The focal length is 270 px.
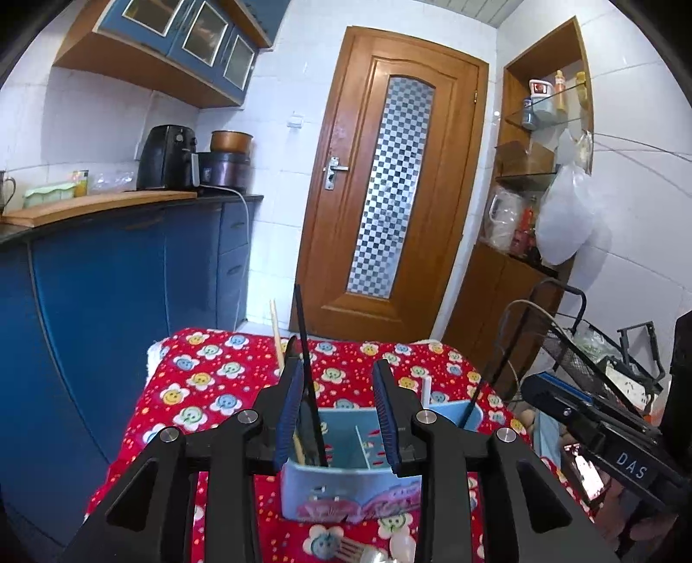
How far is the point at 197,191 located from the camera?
87.0 centimetres

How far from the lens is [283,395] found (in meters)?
0.099

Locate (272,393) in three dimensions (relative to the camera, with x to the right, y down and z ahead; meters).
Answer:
(-0.027, 0.039, 0.100)

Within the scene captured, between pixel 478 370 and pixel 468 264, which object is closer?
pixel 478 370

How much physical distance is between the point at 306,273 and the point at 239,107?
108.7 cm

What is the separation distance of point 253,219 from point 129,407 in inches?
45.38

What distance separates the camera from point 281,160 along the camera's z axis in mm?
1303

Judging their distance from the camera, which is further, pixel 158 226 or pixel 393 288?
pixel 393 288

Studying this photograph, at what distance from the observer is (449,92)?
1.075 m

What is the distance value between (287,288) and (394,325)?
2.215ft

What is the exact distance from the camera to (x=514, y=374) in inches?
27.54

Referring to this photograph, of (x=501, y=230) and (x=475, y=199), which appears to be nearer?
(x=501, y=230)

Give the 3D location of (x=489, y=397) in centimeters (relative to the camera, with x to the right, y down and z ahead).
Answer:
(27.4, 18.4, 41.1)

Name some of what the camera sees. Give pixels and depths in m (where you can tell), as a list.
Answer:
- blue utensil holder [342, 493]: 0.164 m
- pale wooden chopstick [276, 342]
- brown door [389, 173]: 1.284 m
- black stick [308, 369]

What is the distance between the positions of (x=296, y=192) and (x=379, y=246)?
21.30 inches

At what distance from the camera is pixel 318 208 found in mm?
1362

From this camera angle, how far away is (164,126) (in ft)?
2.377

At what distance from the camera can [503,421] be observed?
350 mm
